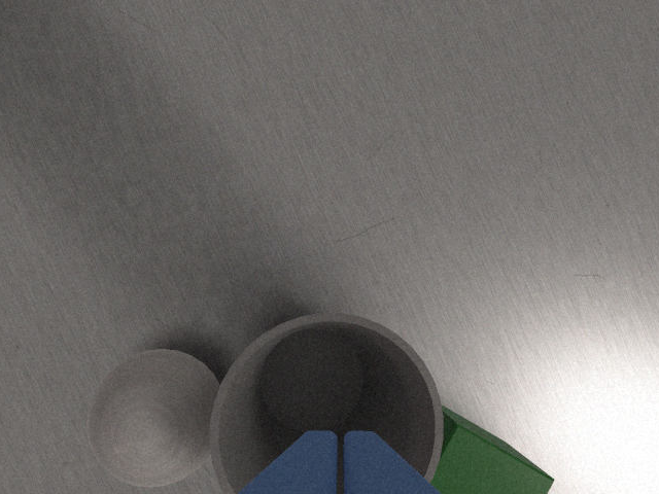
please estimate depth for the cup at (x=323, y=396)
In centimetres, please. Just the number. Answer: 26.1
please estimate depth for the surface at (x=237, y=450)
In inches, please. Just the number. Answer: 7.7
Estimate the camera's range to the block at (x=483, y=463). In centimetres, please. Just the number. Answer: 22.1
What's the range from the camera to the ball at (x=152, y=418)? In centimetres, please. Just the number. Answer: 20.3
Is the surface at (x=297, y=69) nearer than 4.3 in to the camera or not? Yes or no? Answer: No
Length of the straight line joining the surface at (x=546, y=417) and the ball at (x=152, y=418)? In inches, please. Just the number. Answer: 7.8
